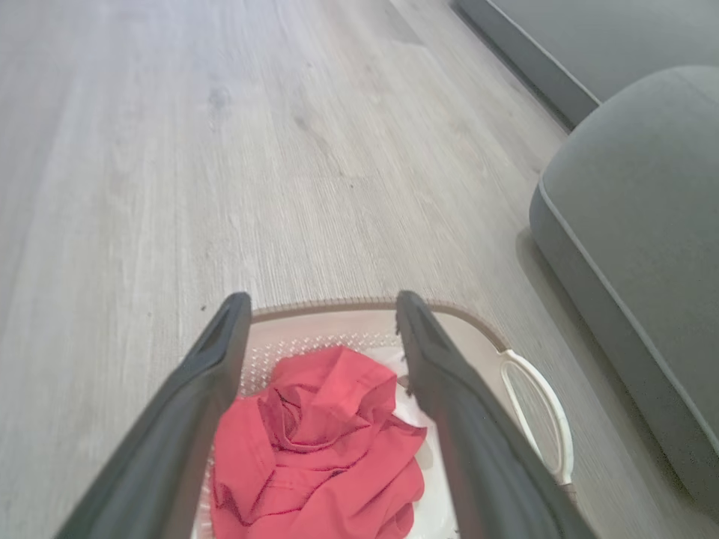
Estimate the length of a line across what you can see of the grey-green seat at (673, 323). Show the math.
Physical span ~ 51.4 cm
Opposite edges: (673, 69), (673, 465)
Span in the image = 465 - 69 = 396 px
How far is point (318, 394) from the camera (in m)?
0.348
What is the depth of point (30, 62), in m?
0.689
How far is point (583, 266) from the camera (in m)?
0.539
